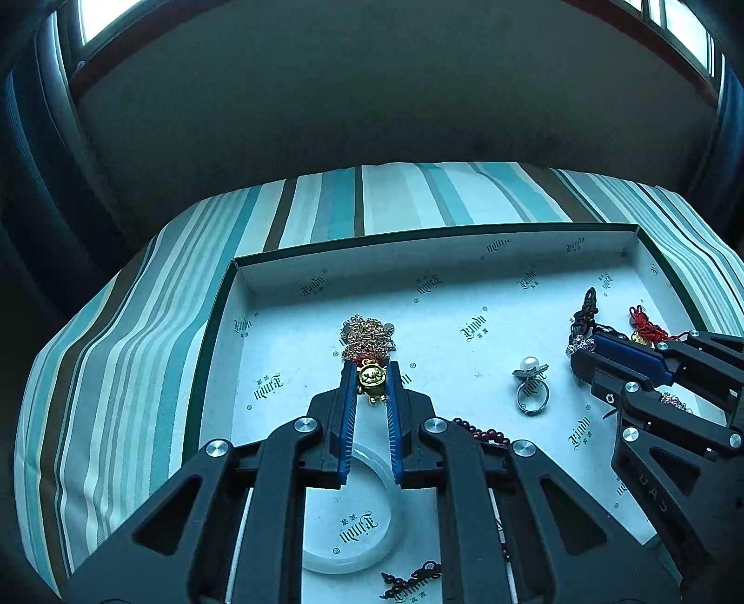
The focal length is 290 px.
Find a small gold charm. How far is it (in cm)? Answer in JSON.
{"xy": [370, 376], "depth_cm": 12.5}
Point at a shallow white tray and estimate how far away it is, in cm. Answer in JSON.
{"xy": [474, 300], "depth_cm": 17.6}
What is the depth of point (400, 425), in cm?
7.9
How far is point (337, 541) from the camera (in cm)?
9.8
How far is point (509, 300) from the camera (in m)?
0.173
